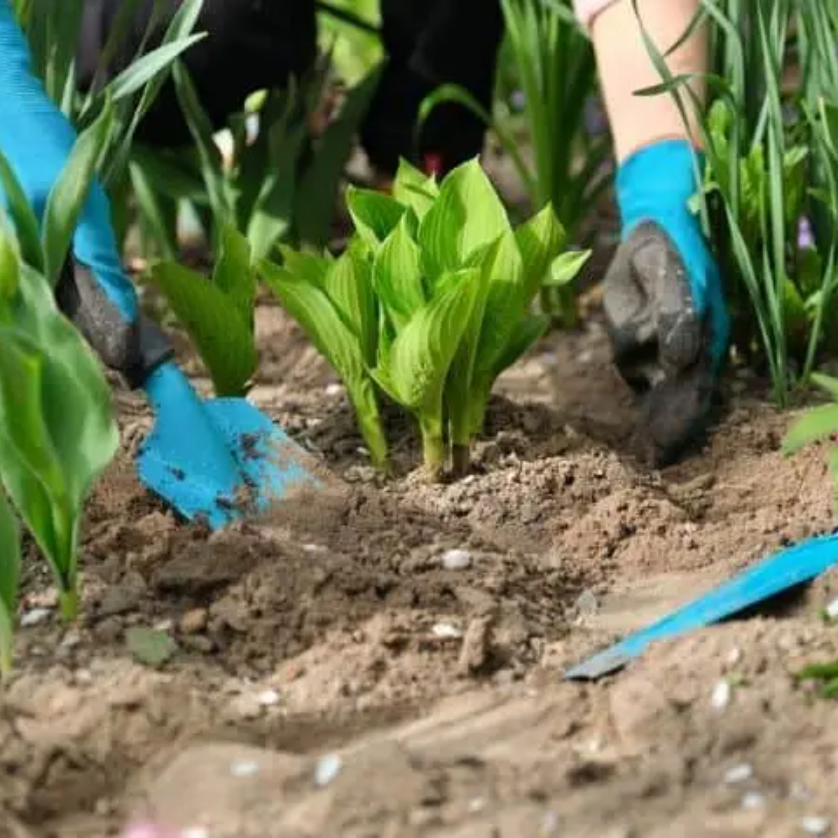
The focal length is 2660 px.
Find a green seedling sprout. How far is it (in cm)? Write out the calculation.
Pixel: (428, 301)
Edge pixels: (365, 437), (487, 178)
Size in pixels = sqrt((487 - 365)^2 + (437 - 178)^2) = 286 px
Actual size ≈ 15.7 cm
Depth = focal length * actual size / size in pixels = 2660 * 15.7 / 286 = 146.0 cm
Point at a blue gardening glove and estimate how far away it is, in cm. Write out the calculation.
Pixel: (664, 294)
Edge pixels: (653, 144), (674, 454)
Size in pixels = sqrt((674 - 653)^2 + (454 - 144)^2) = 311 px
Actual size ≈ 18.2 cm
Depth = focal length * actual size / size in pixels = 2660 * 18.2 / 311 = 155.7 cm
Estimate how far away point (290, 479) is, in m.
1.438
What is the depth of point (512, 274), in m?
1.438
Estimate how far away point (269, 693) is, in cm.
125.0
